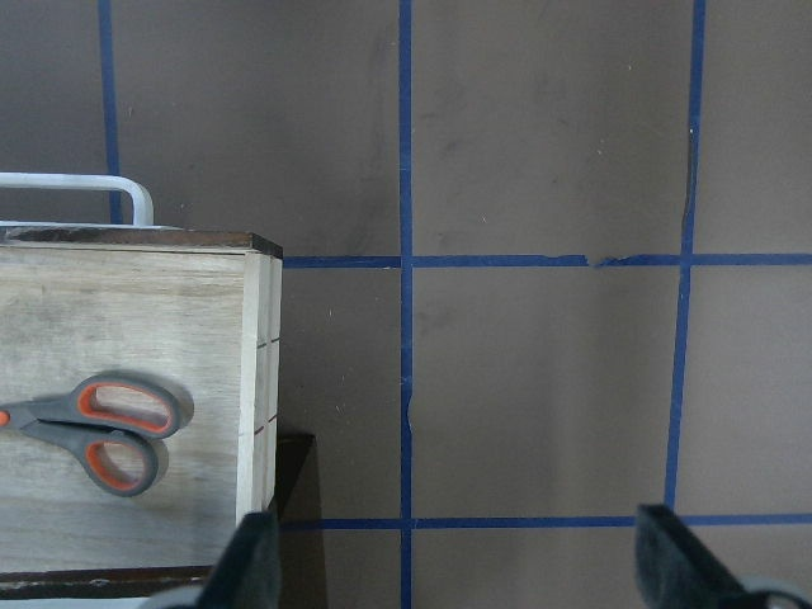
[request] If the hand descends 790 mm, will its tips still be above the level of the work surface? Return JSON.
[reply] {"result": false}
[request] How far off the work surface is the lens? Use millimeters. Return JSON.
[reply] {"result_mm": 502}
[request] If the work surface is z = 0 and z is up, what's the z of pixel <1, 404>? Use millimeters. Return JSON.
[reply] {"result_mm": 119}
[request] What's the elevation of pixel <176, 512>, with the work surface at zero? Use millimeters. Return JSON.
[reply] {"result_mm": 128}
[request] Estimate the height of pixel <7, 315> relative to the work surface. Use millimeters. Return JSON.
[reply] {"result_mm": 110}
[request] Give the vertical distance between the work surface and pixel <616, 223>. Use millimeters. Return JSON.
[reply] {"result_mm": 0}
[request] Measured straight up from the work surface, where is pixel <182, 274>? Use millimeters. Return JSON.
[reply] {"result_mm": 109}
